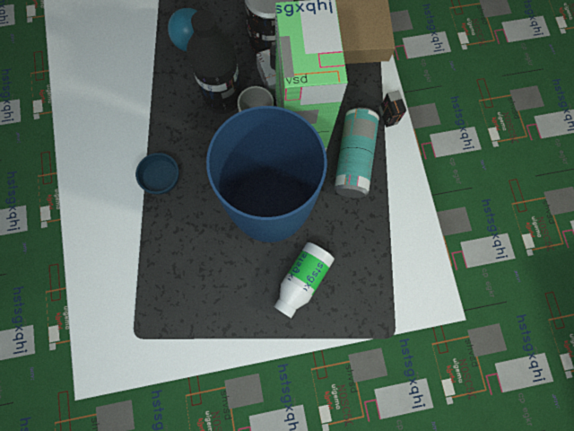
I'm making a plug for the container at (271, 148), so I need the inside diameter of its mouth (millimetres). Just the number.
127
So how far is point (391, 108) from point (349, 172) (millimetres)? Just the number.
128
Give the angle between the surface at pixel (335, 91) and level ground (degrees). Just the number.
90
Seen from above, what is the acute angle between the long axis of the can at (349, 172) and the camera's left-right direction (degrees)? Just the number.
80
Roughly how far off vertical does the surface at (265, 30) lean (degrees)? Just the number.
0
